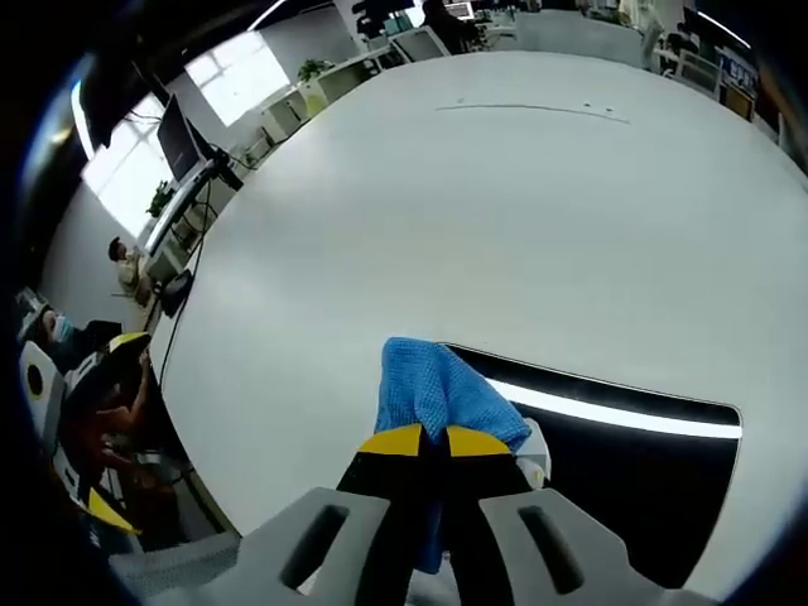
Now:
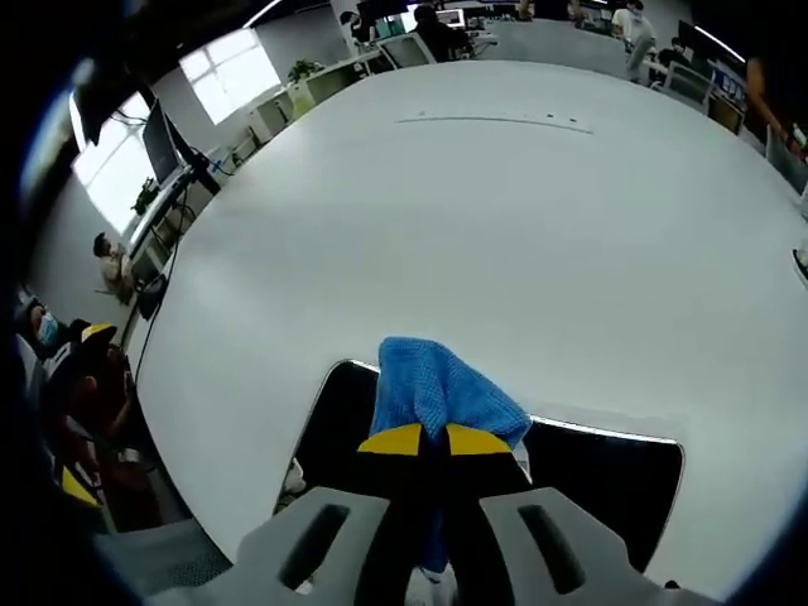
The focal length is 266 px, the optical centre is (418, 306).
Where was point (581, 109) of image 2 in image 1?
[598, 95]
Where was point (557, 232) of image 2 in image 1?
[600, 212]
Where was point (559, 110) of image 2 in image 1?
[578, 97]
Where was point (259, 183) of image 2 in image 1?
[279, 180]
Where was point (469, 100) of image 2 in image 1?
[489, 89]
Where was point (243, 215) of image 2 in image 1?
[268, 209]
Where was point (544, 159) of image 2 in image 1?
[575, 144]
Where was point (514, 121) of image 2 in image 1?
[539, 109]
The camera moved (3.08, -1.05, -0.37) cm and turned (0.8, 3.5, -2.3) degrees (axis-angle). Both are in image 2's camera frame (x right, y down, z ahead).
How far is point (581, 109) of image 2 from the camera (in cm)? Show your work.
In image 1: (598, 95)
Lens distortion: too large to triangulate
Depth by eye ≈ 29.0 cm
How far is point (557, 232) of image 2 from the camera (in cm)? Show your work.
In image 1: (600, 212)
Lens distortion: too large to triangulate
Depth by eye ≈ 17.6 cm
